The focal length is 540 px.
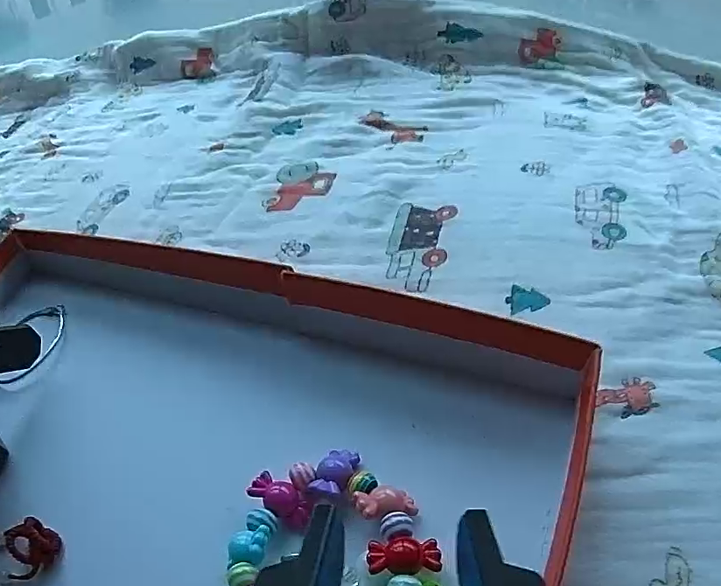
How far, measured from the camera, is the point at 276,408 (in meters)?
0.191

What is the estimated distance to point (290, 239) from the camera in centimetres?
26.0

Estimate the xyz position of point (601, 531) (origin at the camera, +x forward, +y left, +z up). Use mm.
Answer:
(145, -76, -73)

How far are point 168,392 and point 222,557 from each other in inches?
2.92

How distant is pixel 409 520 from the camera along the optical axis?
0.145 m

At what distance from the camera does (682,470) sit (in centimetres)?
15.4

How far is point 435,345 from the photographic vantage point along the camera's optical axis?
19.0 cm

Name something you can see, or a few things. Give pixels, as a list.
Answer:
- bead bracelets [346,564]

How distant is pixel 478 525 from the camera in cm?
10.0

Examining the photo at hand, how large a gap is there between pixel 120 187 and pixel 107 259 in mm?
100

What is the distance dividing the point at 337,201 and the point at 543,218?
10.4 centimetres

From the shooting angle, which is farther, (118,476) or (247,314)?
(247,314)

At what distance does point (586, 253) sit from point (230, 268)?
0.514 feet

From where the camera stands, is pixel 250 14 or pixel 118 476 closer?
pixel 118 476

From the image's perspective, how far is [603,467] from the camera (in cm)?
16.0

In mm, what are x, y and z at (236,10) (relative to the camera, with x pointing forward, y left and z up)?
(436, 114, 262)

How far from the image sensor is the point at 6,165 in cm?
38.3

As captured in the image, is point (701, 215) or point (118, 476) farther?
point (701, 215)
